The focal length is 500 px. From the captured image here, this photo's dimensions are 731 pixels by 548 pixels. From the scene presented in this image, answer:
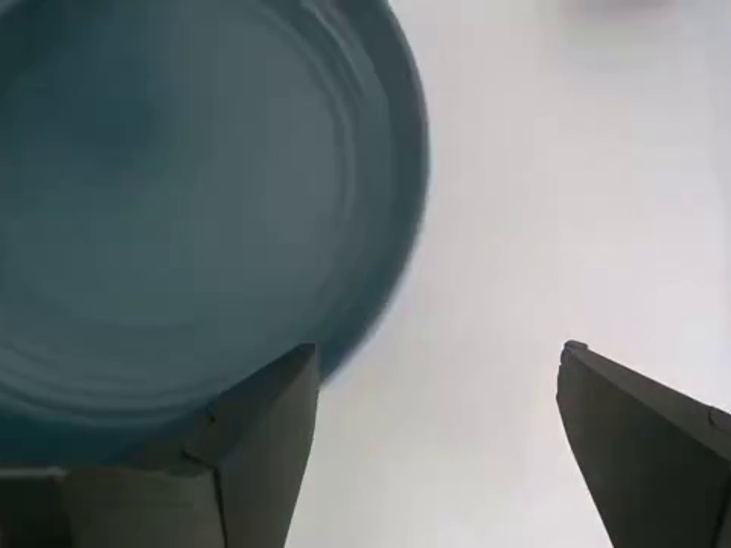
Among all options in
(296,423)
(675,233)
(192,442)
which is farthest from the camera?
(675,233)

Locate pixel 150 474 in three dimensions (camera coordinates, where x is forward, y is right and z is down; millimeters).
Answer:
(46, -20, 18)

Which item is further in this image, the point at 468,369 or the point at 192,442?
the point at 468,369

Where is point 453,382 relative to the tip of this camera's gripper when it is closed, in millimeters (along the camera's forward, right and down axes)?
(156, 31, 40)

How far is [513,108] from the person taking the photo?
10.58 inches

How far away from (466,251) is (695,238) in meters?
0.12

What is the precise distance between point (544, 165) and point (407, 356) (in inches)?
5.06

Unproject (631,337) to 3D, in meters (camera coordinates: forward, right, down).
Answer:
(0.254, 0.141, 0.033)

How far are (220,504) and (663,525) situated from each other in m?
0.06

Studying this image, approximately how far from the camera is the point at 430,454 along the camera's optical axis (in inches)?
10.40

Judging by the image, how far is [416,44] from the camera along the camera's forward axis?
0.911ft

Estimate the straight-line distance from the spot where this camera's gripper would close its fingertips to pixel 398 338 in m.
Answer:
0.16

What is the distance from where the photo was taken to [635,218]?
10.12 inches

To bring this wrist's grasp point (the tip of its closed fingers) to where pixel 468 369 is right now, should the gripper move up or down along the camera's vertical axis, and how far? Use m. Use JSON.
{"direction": "down", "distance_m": 0.032}

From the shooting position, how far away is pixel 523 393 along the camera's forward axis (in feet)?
0.85

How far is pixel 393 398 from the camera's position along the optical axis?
0.27 meters

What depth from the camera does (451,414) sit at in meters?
0.26

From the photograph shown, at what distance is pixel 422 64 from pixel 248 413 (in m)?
0.25

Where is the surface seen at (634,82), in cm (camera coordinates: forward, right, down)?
(26.1, 14.6, -10.4)

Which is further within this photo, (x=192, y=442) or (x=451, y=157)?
(x=451, y=157)

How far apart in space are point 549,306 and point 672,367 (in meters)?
0.07

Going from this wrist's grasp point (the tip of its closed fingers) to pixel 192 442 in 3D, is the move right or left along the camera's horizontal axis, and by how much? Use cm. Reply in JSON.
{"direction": "left", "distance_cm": 3.8}

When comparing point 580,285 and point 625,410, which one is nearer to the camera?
point 625,410

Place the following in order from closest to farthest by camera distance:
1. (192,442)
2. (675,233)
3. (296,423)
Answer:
(192,442) < (296,423) < (675,233)

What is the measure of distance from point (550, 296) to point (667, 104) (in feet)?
0.40

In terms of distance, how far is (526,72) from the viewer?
10.59 inches

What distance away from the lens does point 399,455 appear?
0.27 metres
